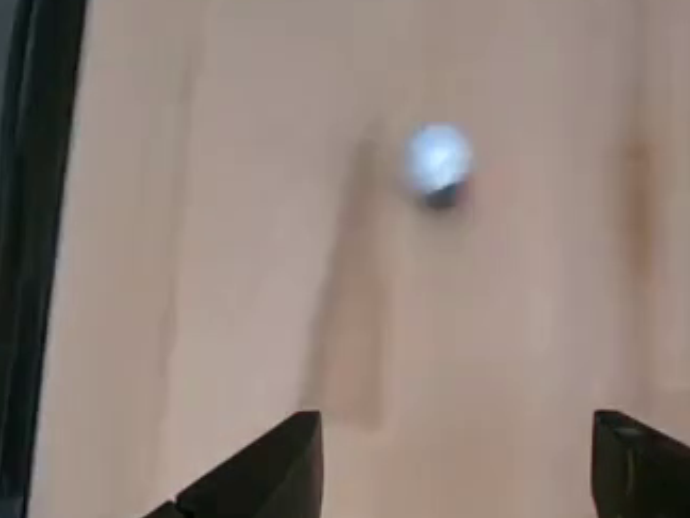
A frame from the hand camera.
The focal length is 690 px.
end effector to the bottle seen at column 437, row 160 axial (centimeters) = 13
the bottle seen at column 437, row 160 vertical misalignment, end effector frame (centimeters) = 3 up
